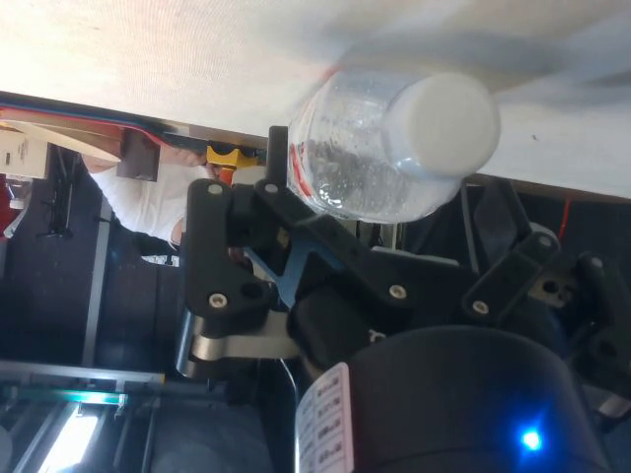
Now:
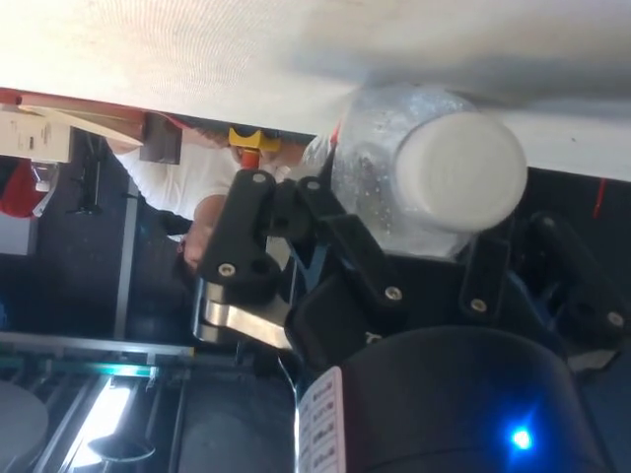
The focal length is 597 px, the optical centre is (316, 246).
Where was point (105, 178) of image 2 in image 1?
[76, 202]
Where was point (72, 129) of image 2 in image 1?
[49, 146]
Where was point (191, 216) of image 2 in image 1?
[168, 236]
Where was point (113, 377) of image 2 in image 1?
[81, 405]
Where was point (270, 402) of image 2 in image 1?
[242, 430]
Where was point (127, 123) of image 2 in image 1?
[106, 139]
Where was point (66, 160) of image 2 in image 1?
[42, 176]
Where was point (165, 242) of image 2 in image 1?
[137, 266]
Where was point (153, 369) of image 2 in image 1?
[122, 396]
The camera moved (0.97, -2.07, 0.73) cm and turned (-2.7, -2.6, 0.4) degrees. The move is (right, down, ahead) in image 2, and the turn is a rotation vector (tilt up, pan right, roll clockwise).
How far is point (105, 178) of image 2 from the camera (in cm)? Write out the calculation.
Same point in image 1: (76, 202)
Lens distortion: small
Without the rotation = (76, 202) rotated by (2.7, 2.6, -0.4) degrees = (106, 176)
Shift in y = 176 − 178 = -2 px, too small to triangulate
Estimated depth ≈ 408.5 cm
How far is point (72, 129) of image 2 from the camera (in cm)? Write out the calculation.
Same point in image 1: (49, 146)
Lens distortion: small
Without the rotation = (49, 146) rotated by (2.7, 2.6, -0.4) degrees = (78, 121)
Shift in y = 121 − 129 = -8 px, too small to triangulate
Estimated depth ≈ 123.7 cm
